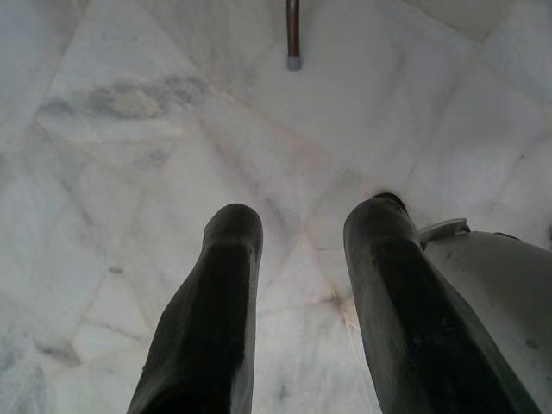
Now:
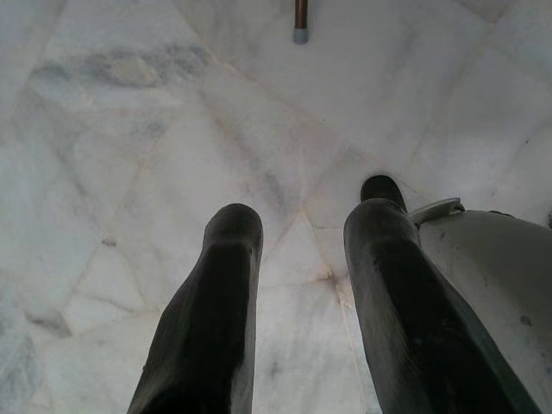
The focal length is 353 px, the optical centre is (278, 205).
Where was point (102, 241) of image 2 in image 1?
[109, 269]
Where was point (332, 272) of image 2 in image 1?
[336, 294]
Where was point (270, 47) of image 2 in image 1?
[265, 75]
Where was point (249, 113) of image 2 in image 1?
[248, 139]
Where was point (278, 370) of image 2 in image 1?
[286, 393]
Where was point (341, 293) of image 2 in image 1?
[346, 314]
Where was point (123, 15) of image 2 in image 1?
[124, 51]
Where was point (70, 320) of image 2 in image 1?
[79, 348]
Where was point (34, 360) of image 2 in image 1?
[45, 390]
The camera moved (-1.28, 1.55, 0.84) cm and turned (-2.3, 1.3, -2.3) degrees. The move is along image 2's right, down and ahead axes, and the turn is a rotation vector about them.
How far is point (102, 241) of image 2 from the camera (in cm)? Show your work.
In image 1: (109, 269)
Lens distortion: small
Without the rotation = (109, 269) rotated by (2.3, -1.3, 2.3) degrees = (98, 248)
Shift in y = 248 - 241 = 7 px, too small to triangulate
Estimated depth ≈ 69.9 cm
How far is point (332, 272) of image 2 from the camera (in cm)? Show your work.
In image 1: (336, 294)
Lens distortion: small
Without the rotation = (336, 294) rotated by (2.3, -1.3, 2.3) degrees = (324, 281)
Shift in y = 281 - 272 = 9 px, too small to triangulate
Estimated depth ≈ 62.4 cm
